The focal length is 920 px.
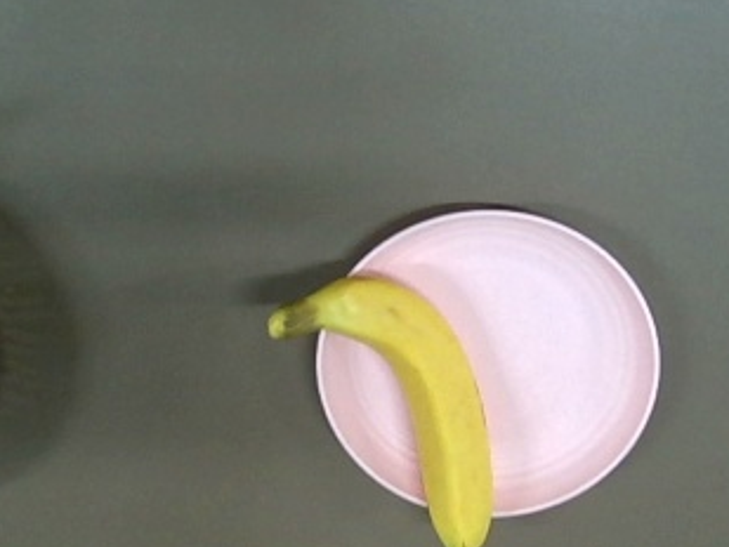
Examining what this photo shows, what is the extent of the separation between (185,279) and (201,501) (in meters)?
0.157

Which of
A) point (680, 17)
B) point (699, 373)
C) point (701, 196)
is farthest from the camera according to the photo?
point (699, 373)

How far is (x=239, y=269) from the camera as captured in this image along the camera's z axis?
1.789ft

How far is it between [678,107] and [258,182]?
0.235m

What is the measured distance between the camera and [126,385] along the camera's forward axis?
581 millimetres

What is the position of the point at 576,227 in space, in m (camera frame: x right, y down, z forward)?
(0.120, -0.026, 0.514)

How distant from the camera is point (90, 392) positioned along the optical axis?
586mm

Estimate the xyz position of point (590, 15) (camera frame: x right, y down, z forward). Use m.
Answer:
(0.119, -0.136, 0.472)

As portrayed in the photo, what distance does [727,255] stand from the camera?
1.676 feet

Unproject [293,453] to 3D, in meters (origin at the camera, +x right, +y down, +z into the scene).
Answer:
(-0.045, 0.115, 0.588)

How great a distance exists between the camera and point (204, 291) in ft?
1.813

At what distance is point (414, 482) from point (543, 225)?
0.592ft

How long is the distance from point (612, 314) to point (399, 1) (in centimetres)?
21.2

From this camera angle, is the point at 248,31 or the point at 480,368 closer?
the point at 248,31

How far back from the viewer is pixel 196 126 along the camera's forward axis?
0.515m

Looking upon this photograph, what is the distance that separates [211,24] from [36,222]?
6.40 inches

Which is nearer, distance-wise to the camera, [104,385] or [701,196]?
[701,196]

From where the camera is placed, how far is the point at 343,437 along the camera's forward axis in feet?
1.801

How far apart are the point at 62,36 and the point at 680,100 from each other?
34.0cm

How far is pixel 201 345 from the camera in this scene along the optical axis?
0.566 metres

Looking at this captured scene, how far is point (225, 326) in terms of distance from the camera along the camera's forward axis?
55.9 cm

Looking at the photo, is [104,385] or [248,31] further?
[104,385]

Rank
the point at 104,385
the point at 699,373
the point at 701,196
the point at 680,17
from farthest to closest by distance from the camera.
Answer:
the point at 104,385
the point at 699,373
the point at 701,196
the point at 680,17
